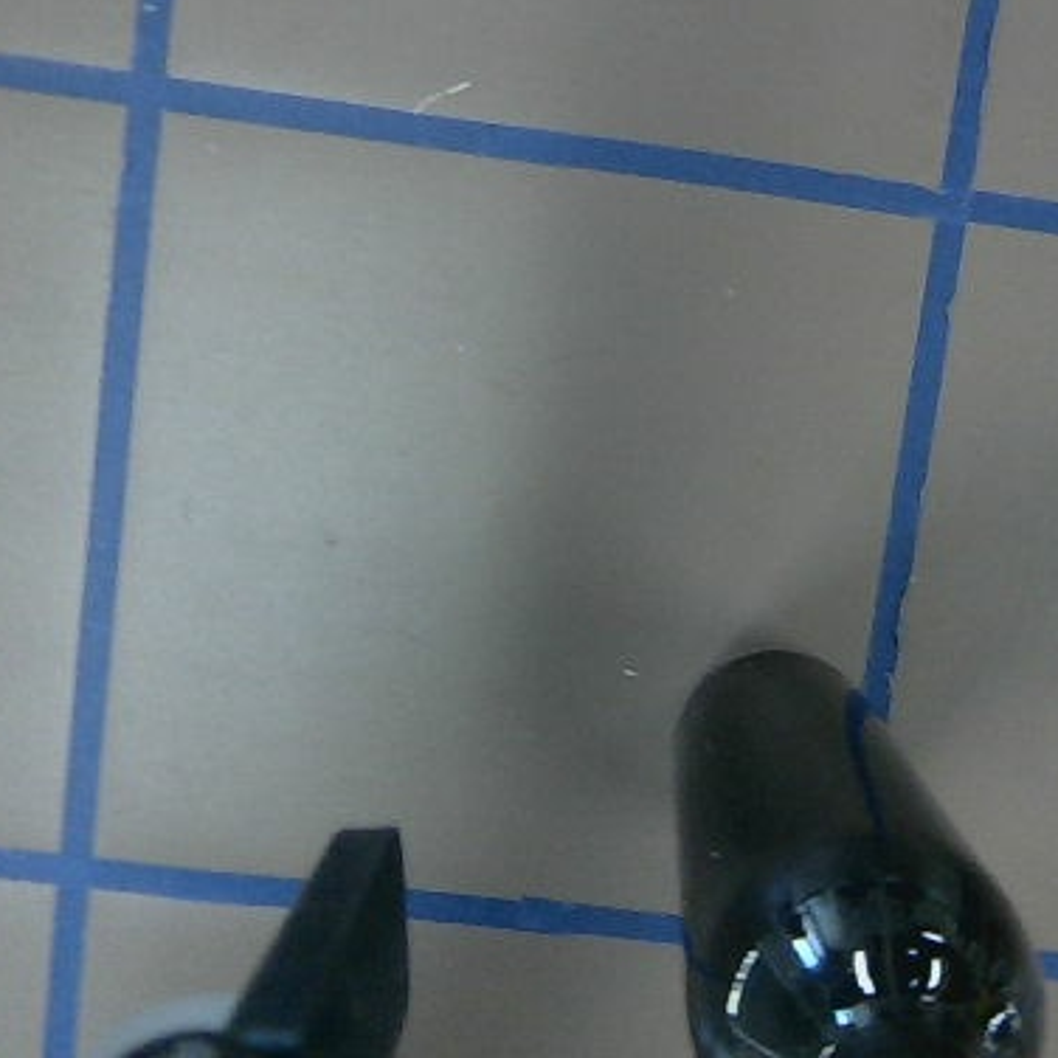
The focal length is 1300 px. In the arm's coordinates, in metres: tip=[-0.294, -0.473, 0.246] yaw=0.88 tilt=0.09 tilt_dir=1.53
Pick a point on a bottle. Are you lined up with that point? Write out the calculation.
Bottle: at (848, 932)
Where the gripper would land: (687, 540)
Error right in the image ≈ 0.019 m
Error up in the image ≈ -0.044 m
Image right, in the arm's axes = (cos(yaw), sin(yaw)) = (cos(0.88), sin(0.88)) = (0.637, 0.771)
Image up, in the arm's axes = (-sin(yaw), cos(yaw)) = (-0.771, 0.637)
Move = error right × image right + error up × image up = 0.019 × (0.637, 0.771) + (-0.044) × (-0.771, 0.637) = (0.046, -0.013) m
New position = tip + move = (-0.294, -0.473) + (0.046, -0.013) = (-0.248, -0.486) m
Distance to move = √(0.046² + (-0.013)²) = 0.048 m
Lined up (within 0.02 m)? 0.048 ≥ 0.02, so no
